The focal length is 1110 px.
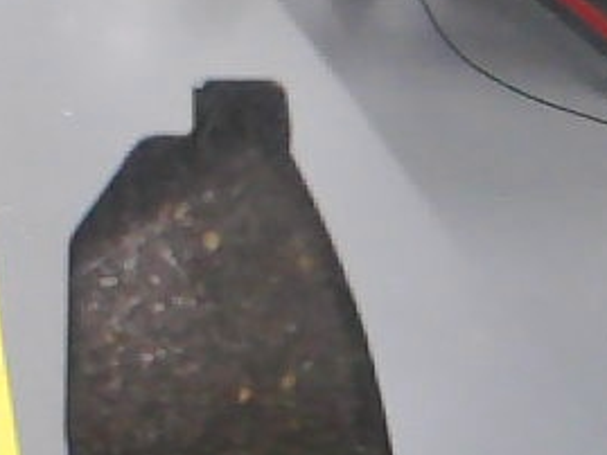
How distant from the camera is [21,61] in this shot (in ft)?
8.734

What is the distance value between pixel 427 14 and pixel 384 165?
1153 millimetres

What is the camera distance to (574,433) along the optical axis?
1851mm

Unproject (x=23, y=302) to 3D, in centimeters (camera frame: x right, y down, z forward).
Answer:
(-46.5, 12.5, 182.6)

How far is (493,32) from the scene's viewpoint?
3561mm

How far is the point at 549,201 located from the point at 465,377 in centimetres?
79.3

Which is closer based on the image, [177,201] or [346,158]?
[177,201]

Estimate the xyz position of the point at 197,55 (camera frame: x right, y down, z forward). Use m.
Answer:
(-0.277, -0.448, 2.915)

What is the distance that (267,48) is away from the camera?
307.0cm

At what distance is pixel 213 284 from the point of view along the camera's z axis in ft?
0.428

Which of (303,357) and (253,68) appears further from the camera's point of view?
(253,68)

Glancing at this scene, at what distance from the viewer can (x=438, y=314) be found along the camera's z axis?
2.086m

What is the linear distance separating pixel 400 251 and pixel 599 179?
2.384ft

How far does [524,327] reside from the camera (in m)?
2.104

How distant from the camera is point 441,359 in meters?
1.961

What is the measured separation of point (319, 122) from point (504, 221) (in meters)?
0.537

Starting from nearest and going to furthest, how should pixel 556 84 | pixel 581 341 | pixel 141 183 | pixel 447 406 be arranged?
pixel 141 183
pixel 447 406
pixel 581 341
pixel 556 84

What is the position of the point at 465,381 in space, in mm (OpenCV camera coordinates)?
(279, 267, 1920)

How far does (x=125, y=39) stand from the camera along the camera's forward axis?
2906mm

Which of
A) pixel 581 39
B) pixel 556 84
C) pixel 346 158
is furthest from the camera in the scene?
pixel 581 39

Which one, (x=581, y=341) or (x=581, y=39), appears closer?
(x=581, y=341)

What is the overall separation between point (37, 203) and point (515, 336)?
93.5 centimetres

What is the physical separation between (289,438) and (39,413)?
155.1 centimetres
